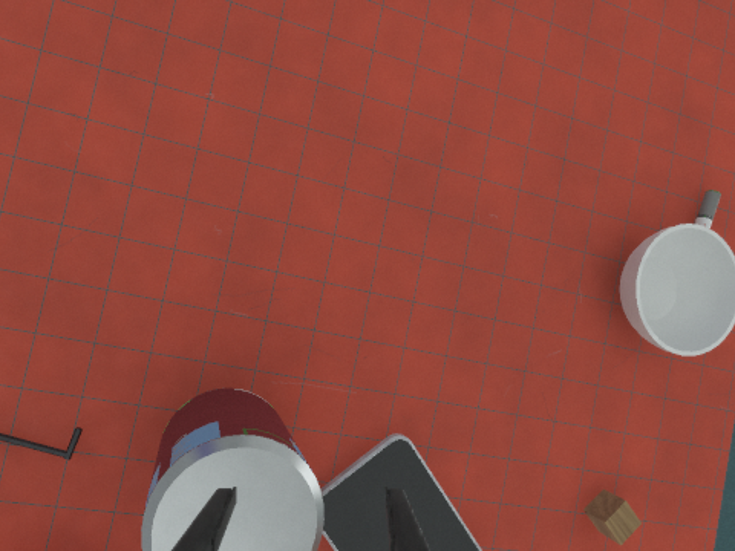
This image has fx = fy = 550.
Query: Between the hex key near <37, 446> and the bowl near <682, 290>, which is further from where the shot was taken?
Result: the bowl
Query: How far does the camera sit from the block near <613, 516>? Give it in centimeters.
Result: ~38cm
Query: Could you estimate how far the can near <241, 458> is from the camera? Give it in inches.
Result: ~9in
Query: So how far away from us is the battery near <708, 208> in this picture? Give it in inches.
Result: ~17in
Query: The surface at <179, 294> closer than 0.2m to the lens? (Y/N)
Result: N
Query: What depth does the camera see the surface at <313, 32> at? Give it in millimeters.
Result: ~344mm
